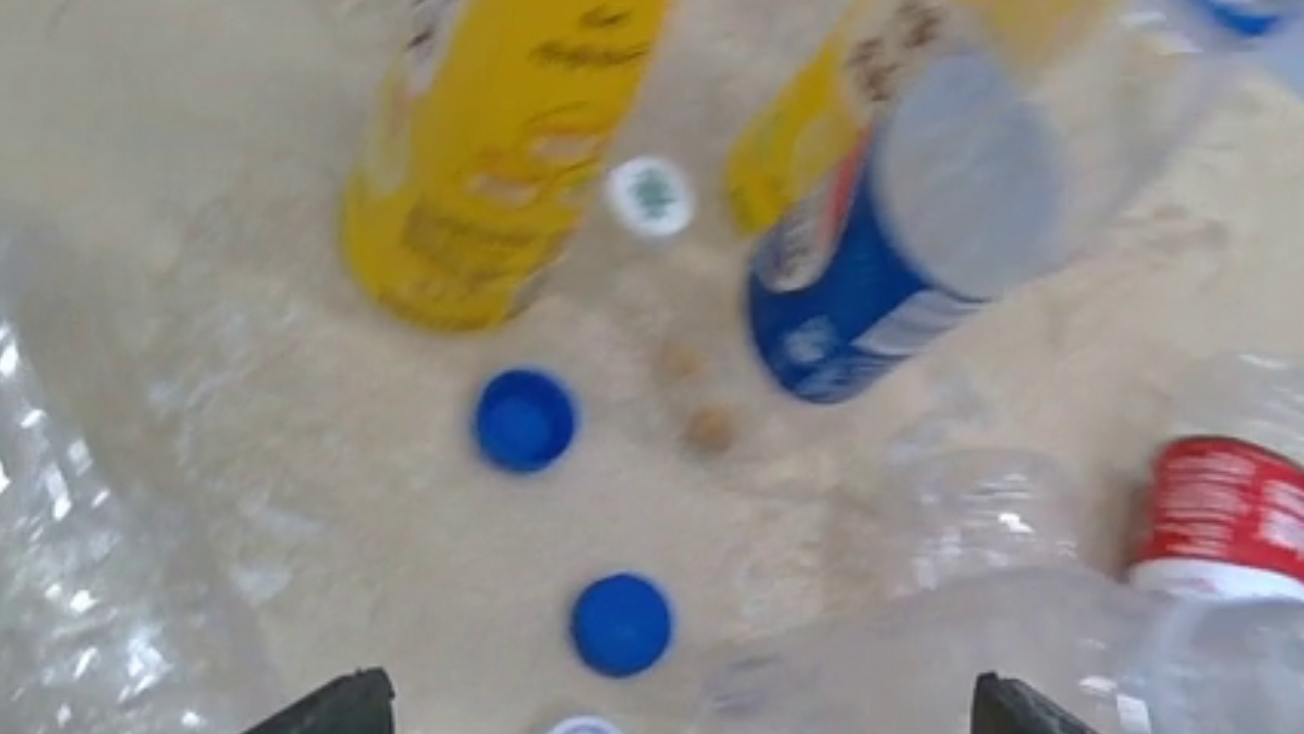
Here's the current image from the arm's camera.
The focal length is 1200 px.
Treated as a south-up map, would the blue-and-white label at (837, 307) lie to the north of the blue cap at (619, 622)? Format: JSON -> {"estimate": "no"}
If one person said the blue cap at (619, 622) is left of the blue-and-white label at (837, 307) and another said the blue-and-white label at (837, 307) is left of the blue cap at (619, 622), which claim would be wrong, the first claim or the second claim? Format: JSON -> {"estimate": "the second claim"}
